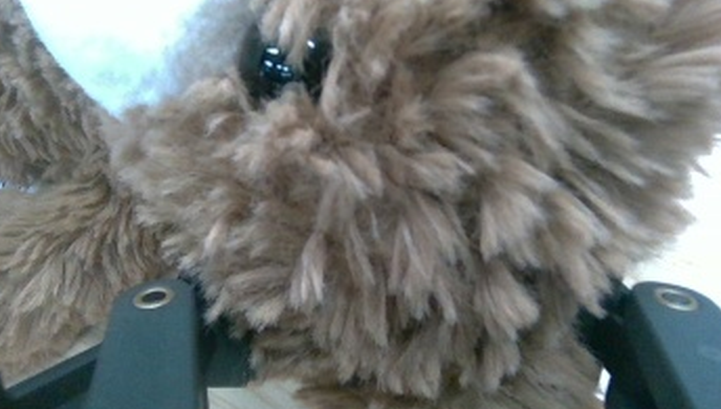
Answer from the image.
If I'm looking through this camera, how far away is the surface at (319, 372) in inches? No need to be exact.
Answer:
3
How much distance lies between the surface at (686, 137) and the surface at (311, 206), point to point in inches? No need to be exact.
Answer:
2
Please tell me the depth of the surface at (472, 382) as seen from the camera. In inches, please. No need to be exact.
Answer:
3
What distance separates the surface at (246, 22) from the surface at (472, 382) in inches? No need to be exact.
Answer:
3
